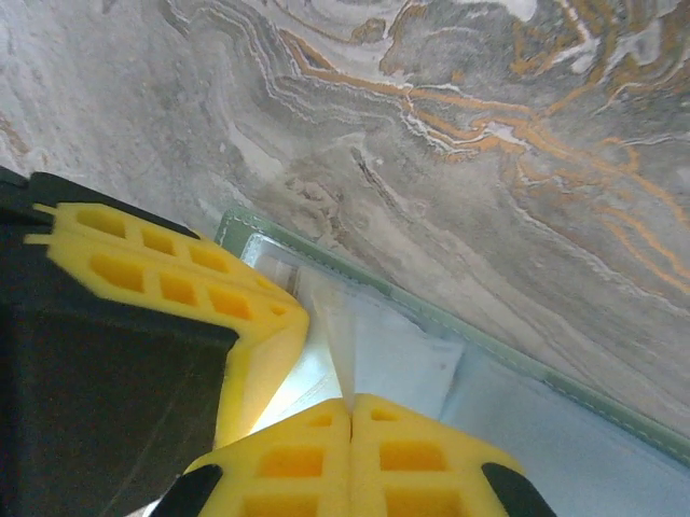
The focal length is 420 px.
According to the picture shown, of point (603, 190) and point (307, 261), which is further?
point (307, 261)

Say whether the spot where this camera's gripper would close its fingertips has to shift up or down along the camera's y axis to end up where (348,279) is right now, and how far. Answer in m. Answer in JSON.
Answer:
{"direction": "up", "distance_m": 0.030}

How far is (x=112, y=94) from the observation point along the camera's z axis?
15.2 centimetres

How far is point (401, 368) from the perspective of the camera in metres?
0.11

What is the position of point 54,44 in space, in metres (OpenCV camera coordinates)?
(-0.113, -0.083, 0.162)

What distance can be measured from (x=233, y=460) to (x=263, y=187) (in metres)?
0.08

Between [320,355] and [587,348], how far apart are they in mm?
68

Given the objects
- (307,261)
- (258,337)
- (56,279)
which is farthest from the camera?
(307,261)

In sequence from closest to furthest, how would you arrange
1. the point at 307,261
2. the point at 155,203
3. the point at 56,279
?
the point at 56,279, the point at 307,261, the point at 155,203

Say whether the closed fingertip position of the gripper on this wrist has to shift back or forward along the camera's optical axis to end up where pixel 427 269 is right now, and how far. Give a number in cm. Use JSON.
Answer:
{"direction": "forward", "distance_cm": 1.9}

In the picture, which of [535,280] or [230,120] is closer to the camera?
[535,280]

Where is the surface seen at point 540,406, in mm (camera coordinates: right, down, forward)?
(48, 36, 103)

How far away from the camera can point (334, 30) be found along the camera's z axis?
0.12m

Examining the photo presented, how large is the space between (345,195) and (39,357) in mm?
81

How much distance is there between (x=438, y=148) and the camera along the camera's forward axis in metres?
0.11

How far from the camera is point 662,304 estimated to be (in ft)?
0.30

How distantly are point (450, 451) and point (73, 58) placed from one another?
18.5cm

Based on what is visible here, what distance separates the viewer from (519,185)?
0.10m

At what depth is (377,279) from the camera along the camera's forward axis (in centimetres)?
11.8

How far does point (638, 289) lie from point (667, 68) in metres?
0.05

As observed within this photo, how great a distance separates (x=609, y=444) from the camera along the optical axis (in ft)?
0.32

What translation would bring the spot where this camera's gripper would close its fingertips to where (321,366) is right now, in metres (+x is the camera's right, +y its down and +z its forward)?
(-0.008, -0.005, 0.027)

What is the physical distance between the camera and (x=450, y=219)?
0.358 ft

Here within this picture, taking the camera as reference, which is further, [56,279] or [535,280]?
[535,280]

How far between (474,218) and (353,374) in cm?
5.3

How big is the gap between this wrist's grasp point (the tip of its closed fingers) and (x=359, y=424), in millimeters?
18

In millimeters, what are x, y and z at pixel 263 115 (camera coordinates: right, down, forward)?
(-25, -44, 128)
